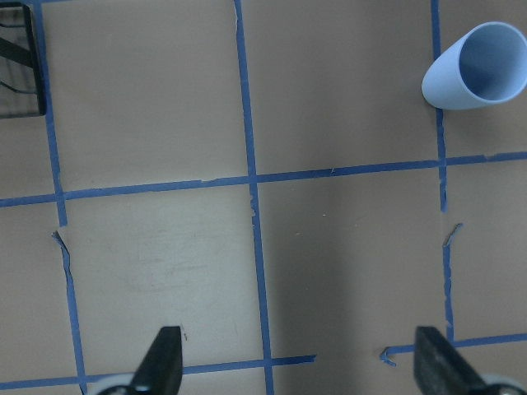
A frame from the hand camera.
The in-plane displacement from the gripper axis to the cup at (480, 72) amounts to 23.4 cm right and 17.2 cm up.
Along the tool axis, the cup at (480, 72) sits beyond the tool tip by 30.4 cm.
